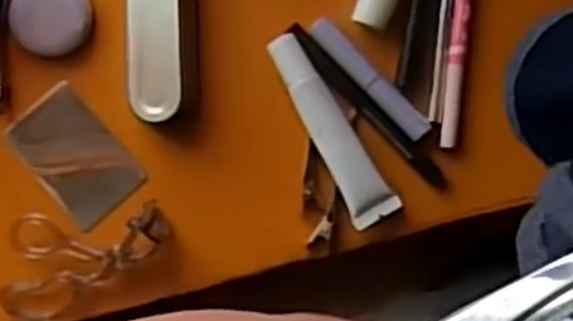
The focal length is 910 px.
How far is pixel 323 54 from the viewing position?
51.5 centimetres

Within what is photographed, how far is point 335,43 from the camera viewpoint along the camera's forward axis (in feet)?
1.69

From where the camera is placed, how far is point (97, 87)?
1.734 feet

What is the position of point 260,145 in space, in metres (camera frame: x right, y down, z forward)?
(-0.015, -0.009, 0.529)

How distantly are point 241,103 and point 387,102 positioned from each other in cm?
8.4

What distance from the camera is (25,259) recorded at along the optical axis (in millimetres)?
524

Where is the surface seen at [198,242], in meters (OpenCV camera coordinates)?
(-0.051, 0.047, 0.532)

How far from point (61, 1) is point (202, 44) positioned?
0.278 ft

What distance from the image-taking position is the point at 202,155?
1.744ft

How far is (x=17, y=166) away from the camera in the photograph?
533 mm

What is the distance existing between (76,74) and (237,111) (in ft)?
0.32

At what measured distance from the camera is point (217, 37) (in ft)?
1.74

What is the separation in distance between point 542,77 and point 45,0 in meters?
0.34

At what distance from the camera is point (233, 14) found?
0.53 m

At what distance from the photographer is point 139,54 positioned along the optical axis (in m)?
0.51

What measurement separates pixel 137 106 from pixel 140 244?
77 mm

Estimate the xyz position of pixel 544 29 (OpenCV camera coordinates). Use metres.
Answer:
(0.078, -0.040, 0.274)

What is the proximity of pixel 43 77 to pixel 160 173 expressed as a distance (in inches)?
3.52
